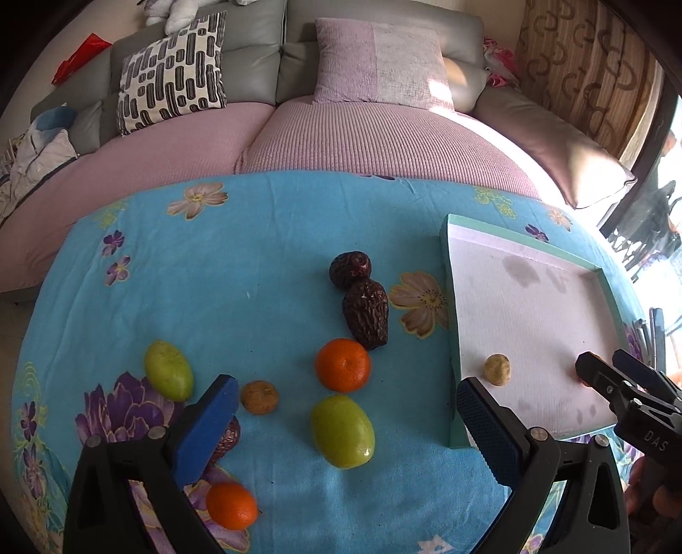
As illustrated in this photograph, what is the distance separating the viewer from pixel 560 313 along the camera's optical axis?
237 millimetres

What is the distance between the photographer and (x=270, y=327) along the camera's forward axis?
209 mm

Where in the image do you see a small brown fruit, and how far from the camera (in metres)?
(259, 396), 0.159 metres

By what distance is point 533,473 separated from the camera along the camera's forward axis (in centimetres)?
4.5

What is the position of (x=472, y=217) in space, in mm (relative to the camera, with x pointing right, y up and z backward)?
(170, 111, -310)

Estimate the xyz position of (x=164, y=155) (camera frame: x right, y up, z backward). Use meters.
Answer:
(-0.372, 0.299, -0.380)

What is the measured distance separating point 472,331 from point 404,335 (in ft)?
0.214

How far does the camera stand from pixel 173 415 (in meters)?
0.157

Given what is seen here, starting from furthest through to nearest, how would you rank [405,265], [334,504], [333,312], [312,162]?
1. [312,162]
2. [405,265]
3. [333,312]
4. [334,504]

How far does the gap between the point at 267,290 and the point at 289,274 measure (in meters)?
0.027

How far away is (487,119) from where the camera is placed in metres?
0.643

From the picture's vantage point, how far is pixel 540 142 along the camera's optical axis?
0.479 m

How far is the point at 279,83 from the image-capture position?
0.625m

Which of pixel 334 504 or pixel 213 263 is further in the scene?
pixel 213 263

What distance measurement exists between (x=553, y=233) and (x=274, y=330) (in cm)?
44.3

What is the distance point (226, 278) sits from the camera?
0.230 metres

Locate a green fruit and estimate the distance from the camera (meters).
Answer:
(342, 431), 0.143 meters

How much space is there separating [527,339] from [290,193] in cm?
31.7

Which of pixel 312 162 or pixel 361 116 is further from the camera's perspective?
pixel 361 116
